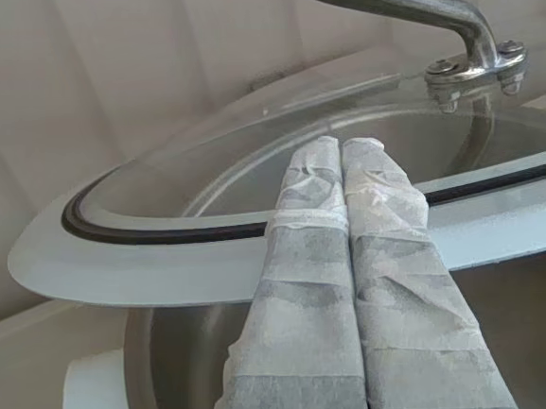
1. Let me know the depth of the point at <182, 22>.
roughly 41 cm
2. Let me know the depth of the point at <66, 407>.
roughly 33 cm
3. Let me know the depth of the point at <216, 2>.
roughly 41 cm
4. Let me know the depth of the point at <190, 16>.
roughly 41 cm
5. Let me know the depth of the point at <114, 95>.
roughly 42 cm
